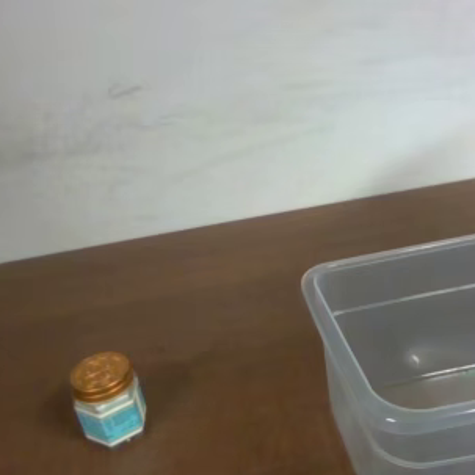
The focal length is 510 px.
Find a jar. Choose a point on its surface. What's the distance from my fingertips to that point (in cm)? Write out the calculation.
Where the fingertips would meet: at (230, 463), depth: about 9.5 cm
Jar: at (110, 406), depth: about 31.5 cm
Ahead = object depth - fingertip depth = 31.5 - 9.5 = 22.0 cm
Right of the fingertips: about -7.6 cm
Down from the fingertips: about 4.3 cm
Total distance = sqrt(ahead^2 + right^2 + down^2) = sqrt(22.0^2 + (-7.6)^2 + 4.3^2) = 23.7 cm
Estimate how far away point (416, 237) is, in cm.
52.4
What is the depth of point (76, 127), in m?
0.55
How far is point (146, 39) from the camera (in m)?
0.52
